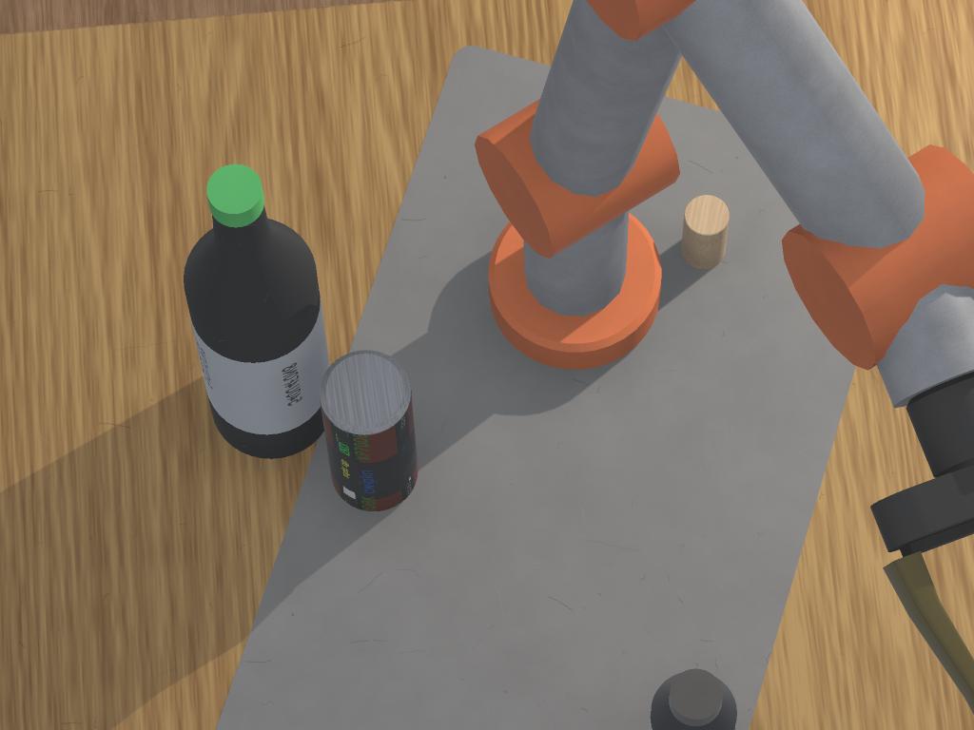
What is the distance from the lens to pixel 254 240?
2005 millimetres

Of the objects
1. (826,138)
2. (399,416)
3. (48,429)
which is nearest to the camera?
(826,138)

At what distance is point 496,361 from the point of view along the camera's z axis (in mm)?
2258

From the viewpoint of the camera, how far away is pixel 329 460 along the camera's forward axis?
2.186 meters

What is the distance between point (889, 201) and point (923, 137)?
20.70 inches

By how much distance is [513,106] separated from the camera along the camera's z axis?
7.636 feet

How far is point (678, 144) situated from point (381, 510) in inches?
12.22

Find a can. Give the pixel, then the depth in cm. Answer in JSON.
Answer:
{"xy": [369, 430], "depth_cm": 210.0}

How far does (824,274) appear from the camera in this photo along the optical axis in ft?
5.983

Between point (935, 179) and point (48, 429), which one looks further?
point (48, 429)

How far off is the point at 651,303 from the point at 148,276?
1.038 ft

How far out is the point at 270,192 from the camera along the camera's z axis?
7.568ft

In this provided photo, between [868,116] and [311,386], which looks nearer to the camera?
[868,116]

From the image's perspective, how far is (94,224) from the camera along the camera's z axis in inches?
90.53

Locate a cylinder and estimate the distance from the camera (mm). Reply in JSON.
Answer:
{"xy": [705, 231], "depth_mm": 2236}

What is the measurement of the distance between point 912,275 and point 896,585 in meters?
0.155

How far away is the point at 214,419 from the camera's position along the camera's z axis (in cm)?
223.6

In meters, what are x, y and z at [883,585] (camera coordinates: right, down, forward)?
(0.238, 0.133, 2.198)

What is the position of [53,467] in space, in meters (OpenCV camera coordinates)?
(-0.265, 0.063, 2.236)
